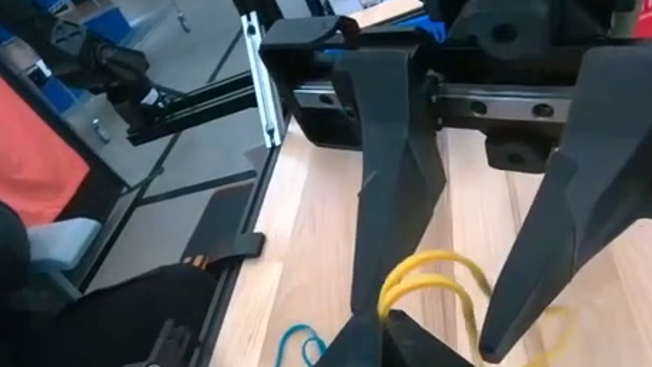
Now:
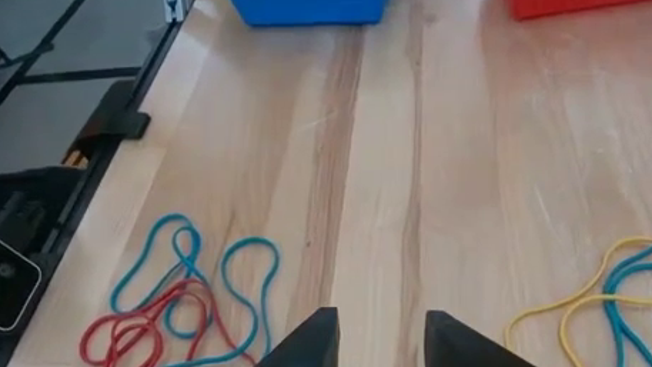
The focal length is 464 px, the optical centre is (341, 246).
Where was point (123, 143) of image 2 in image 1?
[245, 262]
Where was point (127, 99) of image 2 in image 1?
[243, 221]
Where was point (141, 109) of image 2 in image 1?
[257, 229]
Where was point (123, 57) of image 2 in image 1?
[220, 170]
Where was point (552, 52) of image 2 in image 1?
hidden
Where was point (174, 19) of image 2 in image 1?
[273, 144]
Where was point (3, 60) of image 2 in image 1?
[126, 188]
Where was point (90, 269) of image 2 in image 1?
out of view
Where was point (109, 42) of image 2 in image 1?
[208, 157]
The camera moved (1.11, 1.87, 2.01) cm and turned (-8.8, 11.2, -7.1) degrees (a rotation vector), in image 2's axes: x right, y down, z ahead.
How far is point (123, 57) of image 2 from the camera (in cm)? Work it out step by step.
Match in image 1: (220, 170)
Lens distortion: small
With the camera's turn undone = (220, 170) rotated by (8.8, -11.2, 7.1) degrees = (126, 63)
Disparity in y = 63 - 57 = 6 px, too small to triangulate
Estimated depth ~ 205.2 cm
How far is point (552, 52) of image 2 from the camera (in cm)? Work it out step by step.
Match in image 1: hidden, so can't triangulate
Estimated depth ~ 33.4 cm
